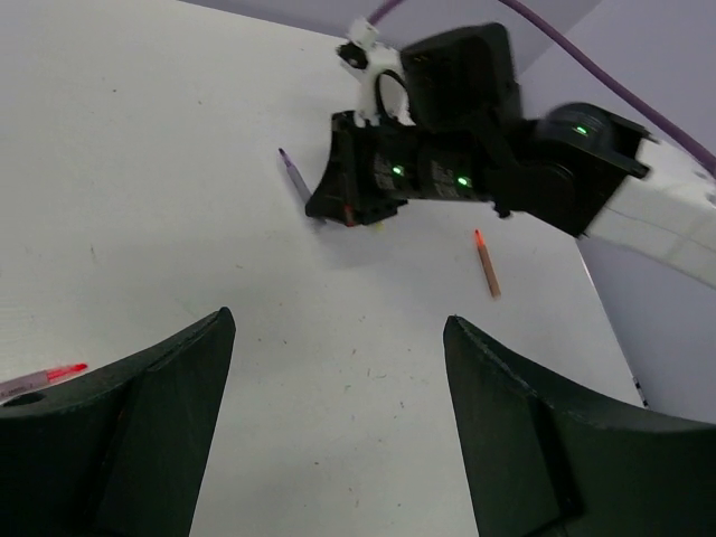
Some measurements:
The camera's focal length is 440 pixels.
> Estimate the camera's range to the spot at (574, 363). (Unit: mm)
approximately 652 mm
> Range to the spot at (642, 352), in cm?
approximately 75.3 cm
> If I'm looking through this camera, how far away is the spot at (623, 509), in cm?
approximately 5.6 cm
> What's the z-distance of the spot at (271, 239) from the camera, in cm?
approximately 46.5 cm
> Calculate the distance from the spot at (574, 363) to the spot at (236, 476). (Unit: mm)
approximately 515 mm
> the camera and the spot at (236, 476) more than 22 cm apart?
yes
